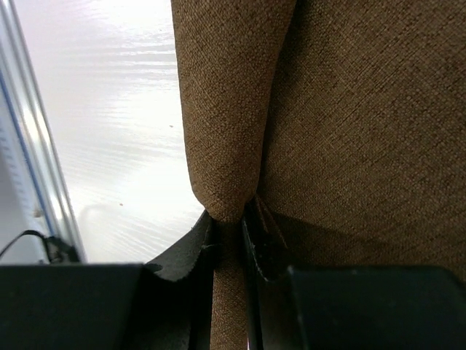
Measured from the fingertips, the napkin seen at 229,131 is two inches away.
